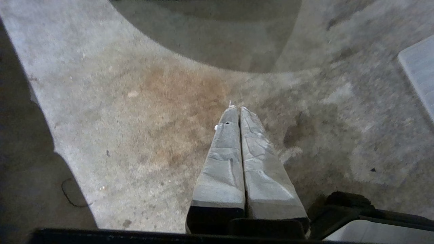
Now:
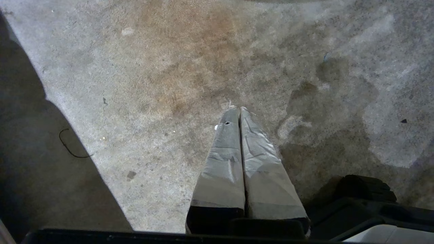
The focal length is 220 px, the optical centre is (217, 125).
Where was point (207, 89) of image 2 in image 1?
[200, 143]
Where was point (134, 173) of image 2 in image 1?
[129, 222]
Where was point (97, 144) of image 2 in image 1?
[96, 194]
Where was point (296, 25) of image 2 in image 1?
[274, 90]
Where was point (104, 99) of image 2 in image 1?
[107, 151]
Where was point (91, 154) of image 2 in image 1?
[90, 203]
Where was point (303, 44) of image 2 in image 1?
[281, 105]
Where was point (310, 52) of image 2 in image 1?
[287, 111]
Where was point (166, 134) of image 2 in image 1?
[162, 183]
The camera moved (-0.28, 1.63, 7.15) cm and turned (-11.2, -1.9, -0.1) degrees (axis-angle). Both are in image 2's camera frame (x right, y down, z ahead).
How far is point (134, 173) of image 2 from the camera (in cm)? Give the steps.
Same point in image 1: (129, 222)
Lens distortion: small
With the camera's turn undone = (129, 222) rotated by (11.2, 1.9, 0.1) degrees = (142, 173)
Parallax in x = 142 − 134 = 8 px, too small to triangulate
Depth ≈ 54.5 cm
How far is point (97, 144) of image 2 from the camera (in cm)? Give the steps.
Same point in image 1: (96, 194)
Lens distortion: small
With the camera's turn undone = (96, 194) rotated by (11.2, 1.9, 0.1) degrees = (110, 148)
Parallax in x = 110 − 97 = 13 px
Pixels from centre = 110 − 217 = -107 px
Depth = (focal length × move right − pixels from centre × move ahead) / parallax = (220 × (-0.28) − (-107) × 7.15) / 13 = (-61.6 − (-765.05)) / 13 = 703.45 / 13 = 54.1 cm
